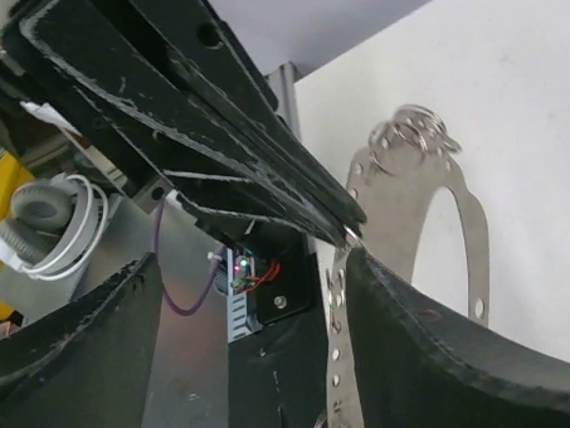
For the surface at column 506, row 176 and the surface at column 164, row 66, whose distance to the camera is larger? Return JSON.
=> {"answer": "surface at column 506, row 176"}
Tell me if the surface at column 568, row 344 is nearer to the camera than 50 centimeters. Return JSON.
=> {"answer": true}
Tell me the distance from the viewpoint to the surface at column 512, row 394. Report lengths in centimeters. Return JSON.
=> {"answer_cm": 5.6}
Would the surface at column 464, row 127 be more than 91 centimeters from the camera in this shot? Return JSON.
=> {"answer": false}
